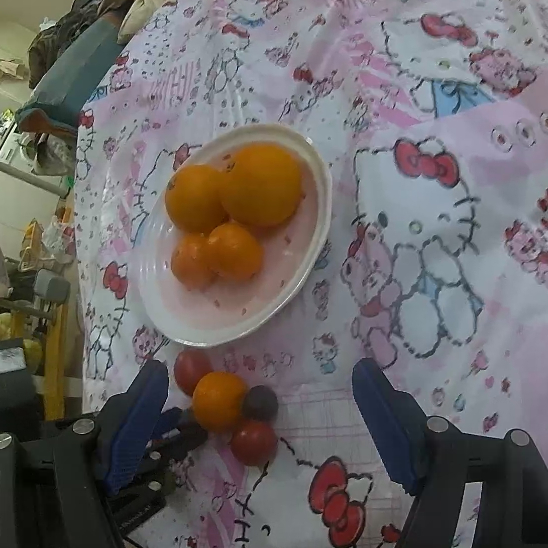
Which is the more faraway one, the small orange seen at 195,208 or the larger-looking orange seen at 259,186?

My answer is the small orange.

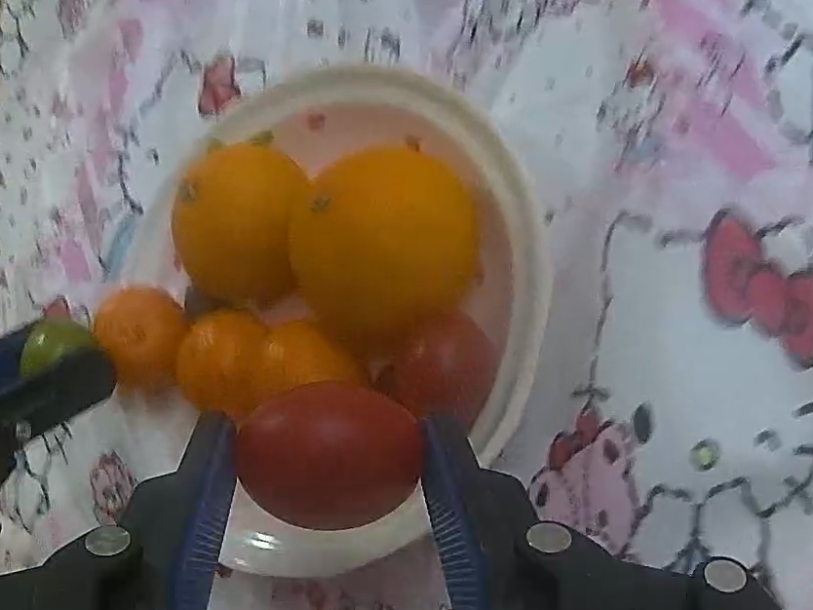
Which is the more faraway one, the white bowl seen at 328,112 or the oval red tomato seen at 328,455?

My answer is the white bowl.

